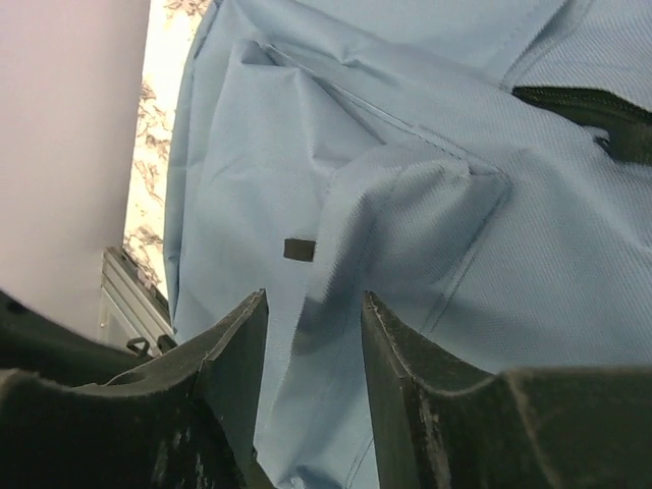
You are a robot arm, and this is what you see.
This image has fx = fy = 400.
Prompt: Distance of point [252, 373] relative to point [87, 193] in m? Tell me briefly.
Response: As the crow flies, point [87, 193] to point [252, 373] is 0.541 m.

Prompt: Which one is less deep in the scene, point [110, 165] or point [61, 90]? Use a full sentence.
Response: In the depth comparison of point [110, 165] and point [61, 90], the closer one is point [61, 90].

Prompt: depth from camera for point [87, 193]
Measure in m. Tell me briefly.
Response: The distance between the lens and point [87, 193] is 0.545 m.

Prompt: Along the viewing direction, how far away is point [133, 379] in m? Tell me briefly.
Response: The camera depth at point [133, 379] is 0.071 m.

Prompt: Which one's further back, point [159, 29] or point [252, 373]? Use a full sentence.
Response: Ranking point [159, 29] and point [252, 373] by depth, the farther comes out as point [159, 29].

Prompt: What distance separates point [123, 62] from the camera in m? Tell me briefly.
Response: The range from the camera to point [123, 62] is 0.493 m.

